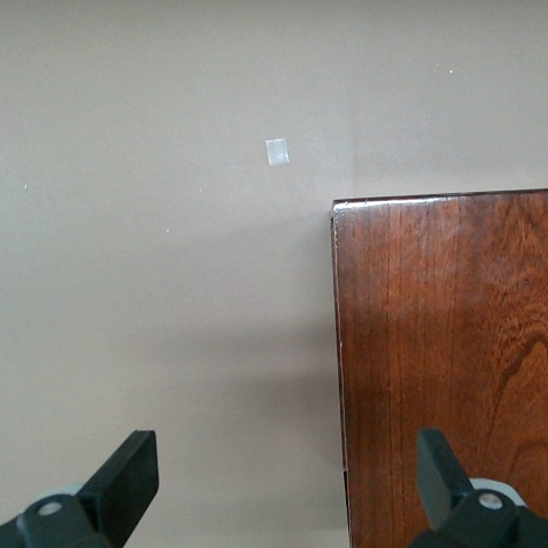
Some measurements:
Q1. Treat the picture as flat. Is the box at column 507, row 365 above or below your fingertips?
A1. above

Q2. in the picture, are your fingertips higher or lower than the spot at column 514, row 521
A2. higher

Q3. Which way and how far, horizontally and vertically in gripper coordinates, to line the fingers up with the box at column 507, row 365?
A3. right 162 mm, down 24 mm

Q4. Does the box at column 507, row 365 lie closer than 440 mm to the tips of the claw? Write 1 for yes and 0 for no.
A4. 1

